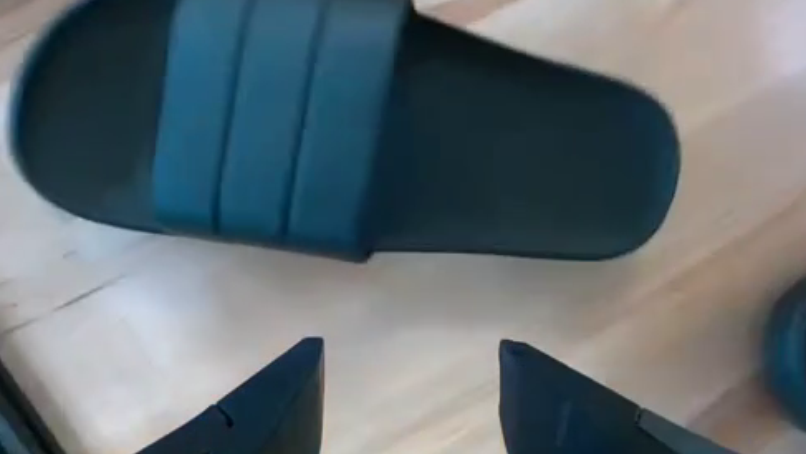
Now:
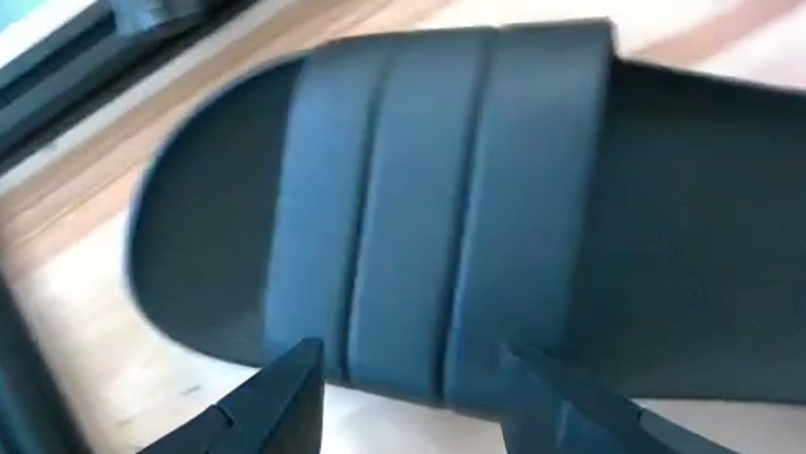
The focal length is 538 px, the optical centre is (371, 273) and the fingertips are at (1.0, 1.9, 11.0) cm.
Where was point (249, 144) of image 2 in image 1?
[127, 40]
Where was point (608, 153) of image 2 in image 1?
[402, 82]
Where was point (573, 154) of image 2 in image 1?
[380, 81]
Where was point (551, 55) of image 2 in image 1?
[369, 10]
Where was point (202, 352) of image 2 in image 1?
[86, 218]
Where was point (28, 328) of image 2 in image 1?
out of view
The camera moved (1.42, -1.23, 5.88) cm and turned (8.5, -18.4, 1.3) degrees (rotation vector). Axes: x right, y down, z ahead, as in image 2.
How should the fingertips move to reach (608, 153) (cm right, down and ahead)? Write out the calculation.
Same point in image 1: (402, 82)
Lens distortion: small
Without the rotation = (402, 82) rotated by (-8.5, 18.4, -1.3) degrees = (576, 156)
Shift in x = 576 − 608 = -32 px
Pixels from centre = 576 − 371 = 205 px
Depth = (focal length × move right − pixels from centre × move ahead) ÷ shift = (538 × 1.42 − 205 × 5.88) ÷ (-32) = (763.96 − 1205.4) ÷ (-32) = -441.44 ÷ (-32) = 13.8 cm
Right of the camera = (x − centre x) × depth ÷ focal length = (608 − 371) × 13.8 ÷ 538 = 6.1 cm
Down from the camera = (y − centre y) × depth ÷ focal length = (153 − 273) × 13.8 ÷ 538 = -3.1 cm
Offset = (right, down, depth) − fingertips = (6.1, -3.1, 13.8) − (1.0, 1.9, 11.0) = (5.1, -5.0, 2.8) cm
Between the fingers? no
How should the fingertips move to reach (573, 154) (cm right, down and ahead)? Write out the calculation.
Same point in image 1: (380, 81)
Lens distortion: small, but the shift is too small to rely on once the turn is undone
Depth ≈ 10.9 cm
Right of the camera = (x − centre x) × depth ÷ focal length = (573 − 371) × 10.9 ÷ 538 = 4.1 cm
Down from the camera = (y − centre y) × depth ÷ focal length = (154 − 273) × 10.9 ÷ 538 = -2.4 cm
Offset = (right, down, depth) − fingertips = (4.1, -2.4, 10.9) − (1.0, 1.9, 11.0) = (3.1, -4.3, -0.1) cm
Between the fingers? no
